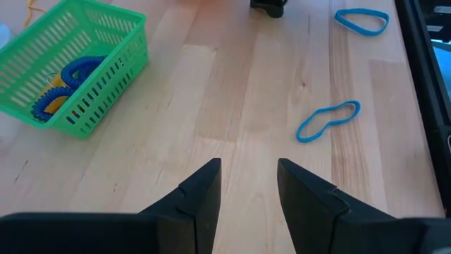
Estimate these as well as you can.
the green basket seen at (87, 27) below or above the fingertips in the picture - Above.
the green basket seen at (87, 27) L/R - Left.
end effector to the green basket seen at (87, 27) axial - 22 centimeters.
